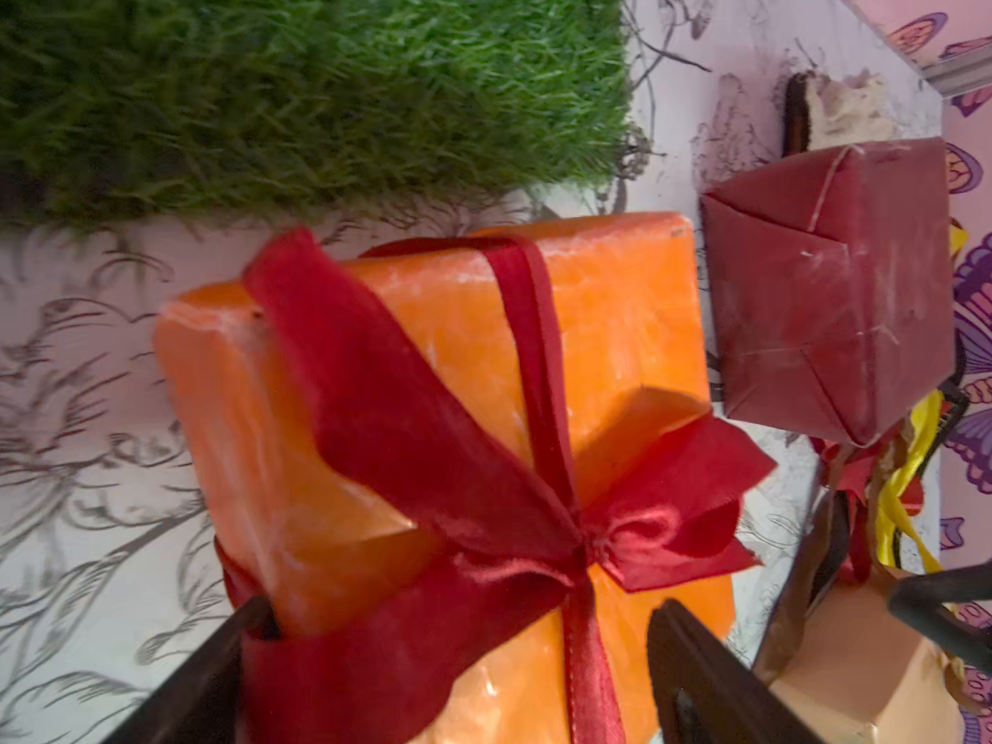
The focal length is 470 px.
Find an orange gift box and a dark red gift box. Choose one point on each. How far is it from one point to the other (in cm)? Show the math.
Orange gift box: pixel (320, 540), depth: about 7.6 cm
Dark red gift box: pixel (827, 229), depth: about 22.5 cm
Offset in the image plane: about 21.5 cm
Depth offset = 22.5 - 7.6 = 14.9 cm
Straight-line distance = sqrt(offset in the image plane^2 + depth offset^2) = sqrt(21.5^2 + 14.9^2) = 26.2 cm
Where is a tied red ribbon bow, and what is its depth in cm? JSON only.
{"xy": [320, 726], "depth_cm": 7.0}
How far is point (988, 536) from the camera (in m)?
0.55
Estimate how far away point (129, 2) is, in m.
0.12
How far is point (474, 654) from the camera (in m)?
0.08
